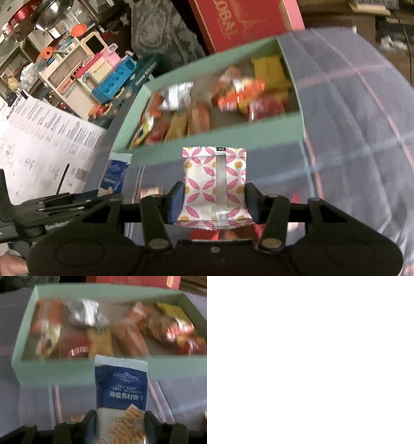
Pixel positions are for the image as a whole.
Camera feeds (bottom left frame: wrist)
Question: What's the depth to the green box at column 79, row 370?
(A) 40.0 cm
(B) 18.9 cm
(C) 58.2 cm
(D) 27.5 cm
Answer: (D) 27.5 cm

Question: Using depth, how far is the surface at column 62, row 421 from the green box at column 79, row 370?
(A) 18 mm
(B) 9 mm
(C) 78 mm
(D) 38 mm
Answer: (C) 78 mm

